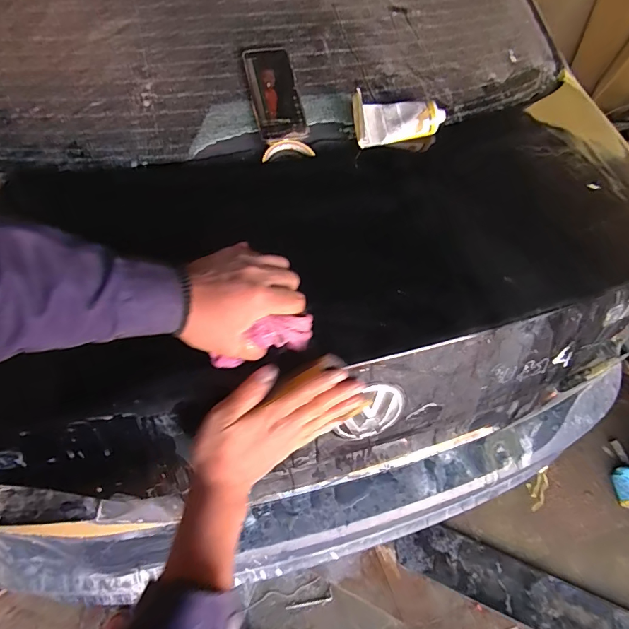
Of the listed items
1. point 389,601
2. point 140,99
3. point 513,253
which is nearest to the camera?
point 513,253

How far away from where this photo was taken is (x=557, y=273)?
21.59 inches

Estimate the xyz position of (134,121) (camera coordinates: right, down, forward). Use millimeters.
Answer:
(-274, -294, 611)

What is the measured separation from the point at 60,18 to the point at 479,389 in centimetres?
86.8

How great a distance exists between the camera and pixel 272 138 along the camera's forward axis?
0.610 meters

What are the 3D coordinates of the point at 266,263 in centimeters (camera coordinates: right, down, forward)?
(-5.2, -5.5, 43.3)

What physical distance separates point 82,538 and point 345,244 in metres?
0.650

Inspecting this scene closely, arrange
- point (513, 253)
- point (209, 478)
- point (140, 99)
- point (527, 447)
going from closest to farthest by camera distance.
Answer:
1. point (209, 478)
2. point (513, 253)
3. point (140, 99)
4. point (527, 447)

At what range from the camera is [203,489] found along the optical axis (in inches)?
15.61

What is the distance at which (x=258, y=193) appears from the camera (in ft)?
1.934

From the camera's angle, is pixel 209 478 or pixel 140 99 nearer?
pixel 209 478

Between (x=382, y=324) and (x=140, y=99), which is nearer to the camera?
(x=382, y=324)

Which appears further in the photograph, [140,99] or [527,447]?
[527,447]

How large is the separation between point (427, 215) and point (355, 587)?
1.153m

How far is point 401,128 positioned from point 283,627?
51.82 inches

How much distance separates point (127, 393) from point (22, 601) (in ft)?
4.075

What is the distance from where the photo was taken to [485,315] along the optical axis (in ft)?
1.653

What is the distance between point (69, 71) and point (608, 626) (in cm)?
187.3

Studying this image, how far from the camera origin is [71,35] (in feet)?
2.090

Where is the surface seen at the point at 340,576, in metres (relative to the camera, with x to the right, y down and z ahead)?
(0.079, 0.797, 1.222)

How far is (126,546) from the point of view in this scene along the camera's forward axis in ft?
2.249

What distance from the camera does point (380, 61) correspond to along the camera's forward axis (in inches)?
26.55

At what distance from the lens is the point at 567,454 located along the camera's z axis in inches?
59.22
